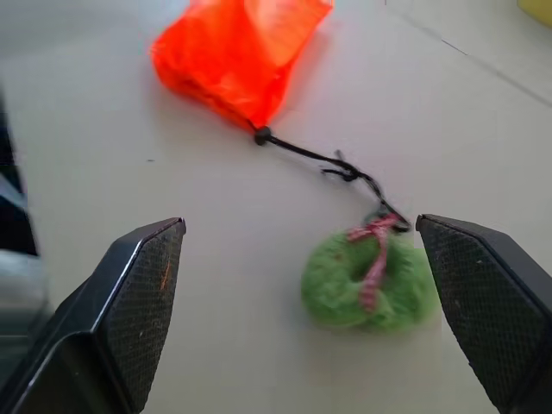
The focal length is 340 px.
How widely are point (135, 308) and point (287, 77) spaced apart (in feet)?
0.813

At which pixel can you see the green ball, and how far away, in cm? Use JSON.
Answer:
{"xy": [367, 281], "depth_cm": 15.3}

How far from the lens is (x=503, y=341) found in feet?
0.214

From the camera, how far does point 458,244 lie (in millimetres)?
82

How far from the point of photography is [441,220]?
0.093m

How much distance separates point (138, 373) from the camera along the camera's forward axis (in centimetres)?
6.7

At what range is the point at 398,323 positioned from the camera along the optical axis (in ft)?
0.481

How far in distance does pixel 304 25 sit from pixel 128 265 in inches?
11.86

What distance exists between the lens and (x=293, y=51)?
0.283 meters

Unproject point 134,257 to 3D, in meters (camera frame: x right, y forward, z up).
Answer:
(-0.028, 0.070, -0.010)

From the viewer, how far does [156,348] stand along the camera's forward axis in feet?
0.247

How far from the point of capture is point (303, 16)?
1.019 feet

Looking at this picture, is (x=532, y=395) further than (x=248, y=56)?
No

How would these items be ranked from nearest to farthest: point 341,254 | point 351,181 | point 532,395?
point 532,395, point 341,254, point 351,181

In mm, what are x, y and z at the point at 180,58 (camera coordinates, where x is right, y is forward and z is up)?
(-69, 257, 112)

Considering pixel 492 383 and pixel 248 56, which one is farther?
pixel 248 56

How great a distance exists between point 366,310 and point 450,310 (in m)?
0.064
